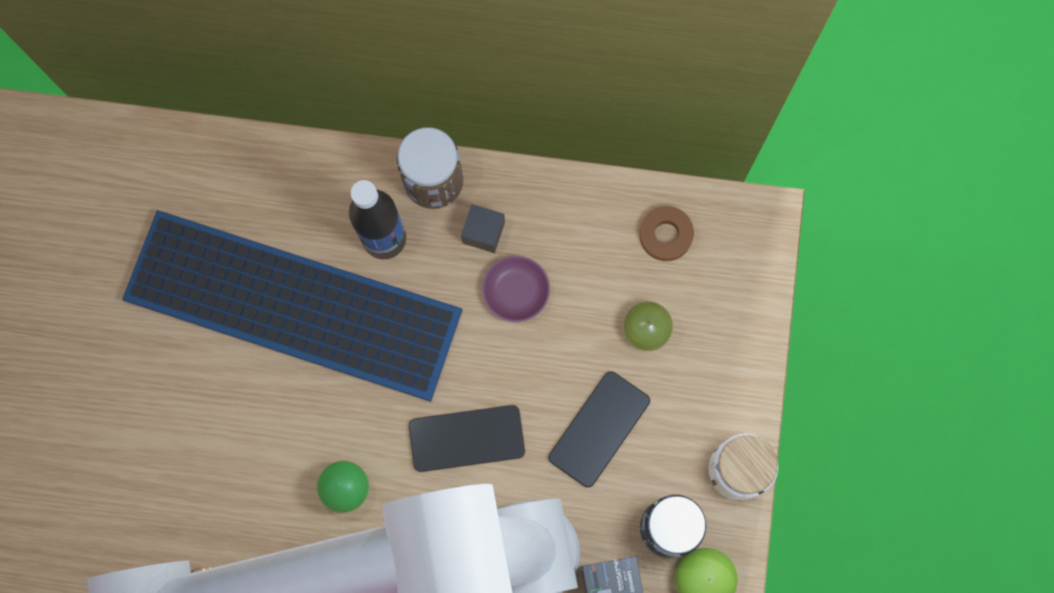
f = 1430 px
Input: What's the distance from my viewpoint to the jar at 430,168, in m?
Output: 1.82 metres.
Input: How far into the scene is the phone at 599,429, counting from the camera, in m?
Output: 1.87 metres.
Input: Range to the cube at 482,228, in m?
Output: 1.88 metres.
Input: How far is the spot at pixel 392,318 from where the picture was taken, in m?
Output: 1.89 metres.
